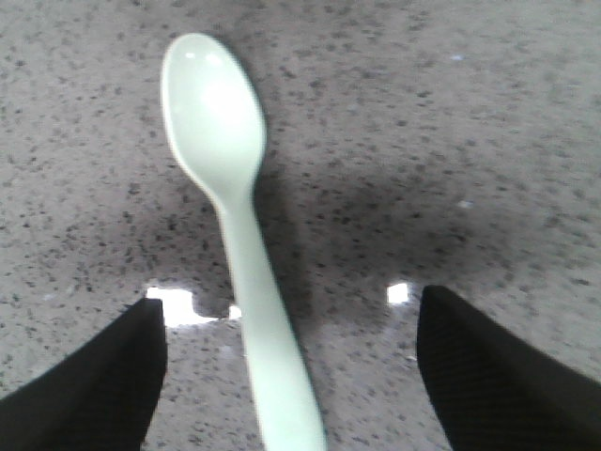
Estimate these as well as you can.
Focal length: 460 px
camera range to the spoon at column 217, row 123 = 165 mm.
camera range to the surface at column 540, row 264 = 180 mm.
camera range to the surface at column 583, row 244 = 179 mm.
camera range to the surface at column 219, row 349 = 182 mm.
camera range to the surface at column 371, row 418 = 184 mm.
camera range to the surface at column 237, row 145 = 167 mm.
